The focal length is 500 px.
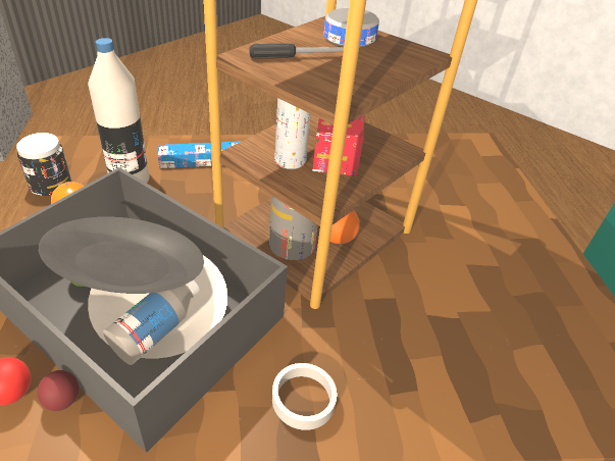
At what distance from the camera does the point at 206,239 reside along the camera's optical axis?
0.854 m

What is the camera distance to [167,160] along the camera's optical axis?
3.677 ft

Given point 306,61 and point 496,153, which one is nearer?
point 306,61

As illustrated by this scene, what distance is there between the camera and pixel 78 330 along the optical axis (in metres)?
0.782

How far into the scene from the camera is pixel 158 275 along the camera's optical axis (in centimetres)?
75.2

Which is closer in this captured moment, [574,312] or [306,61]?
[306,61]

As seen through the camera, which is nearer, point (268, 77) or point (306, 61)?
point (268, 77)

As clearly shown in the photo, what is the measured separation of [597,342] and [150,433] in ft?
2.333

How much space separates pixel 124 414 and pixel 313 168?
46.6 cm

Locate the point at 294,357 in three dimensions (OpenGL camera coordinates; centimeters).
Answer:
(-2.2, -19.7, -79.0)

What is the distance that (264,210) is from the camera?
3.364ft

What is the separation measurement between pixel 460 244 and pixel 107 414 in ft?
2.313

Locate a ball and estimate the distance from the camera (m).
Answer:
(57, 390), 0.654 m

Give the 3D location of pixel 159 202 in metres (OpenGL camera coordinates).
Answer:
(-0.267, 0.051, -0.885)

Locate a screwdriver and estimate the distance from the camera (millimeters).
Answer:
(286, 50), 743 millimeters

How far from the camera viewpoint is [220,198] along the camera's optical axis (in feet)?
3.008

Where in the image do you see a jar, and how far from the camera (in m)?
(43, 162), 0.970 m

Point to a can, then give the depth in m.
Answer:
[291,136], 0.793 m

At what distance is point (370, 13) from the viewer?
81.9 centimetres

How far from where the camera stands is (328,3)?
891mm

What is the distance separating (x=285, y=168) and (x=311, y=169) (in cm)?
4.4
